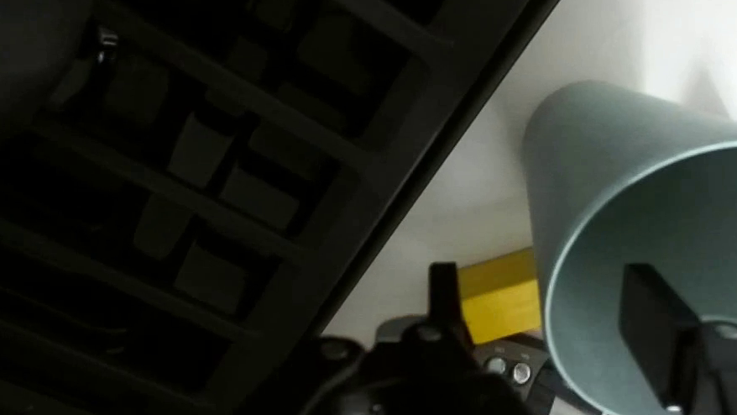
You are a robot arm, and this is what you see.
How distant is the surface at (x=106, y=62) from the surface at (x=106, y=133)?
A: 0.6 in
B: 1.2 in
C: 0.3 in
B

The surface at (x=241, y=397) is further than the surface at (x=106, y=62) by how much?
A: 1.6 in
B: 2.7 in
A

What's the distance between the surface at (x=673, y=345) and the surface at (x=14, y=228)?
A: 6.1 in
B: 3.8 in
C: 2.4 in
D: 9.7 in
D

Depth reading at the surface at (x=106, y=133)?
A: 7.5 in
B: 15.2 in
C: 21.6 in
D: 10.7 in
D

